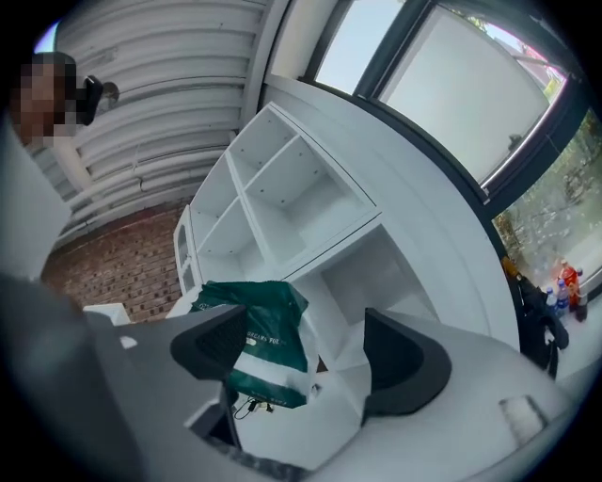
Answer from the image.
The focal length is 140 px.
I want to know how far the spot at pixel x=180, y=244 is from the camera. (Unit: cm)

~68.9 centimetres

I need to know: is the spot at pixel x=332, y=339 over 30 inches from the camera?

no

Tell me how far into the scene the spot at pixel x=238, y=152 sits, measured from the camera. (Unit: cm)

~57.1 centimetres

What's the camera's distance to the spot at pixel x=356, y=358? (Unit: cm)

~25.4 centimetres

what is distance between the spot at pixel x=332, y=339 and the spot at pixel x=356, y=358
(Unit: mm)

~82 millimetres

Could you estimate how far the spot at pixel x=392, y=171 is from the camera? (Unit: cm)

~38.0 centimetres

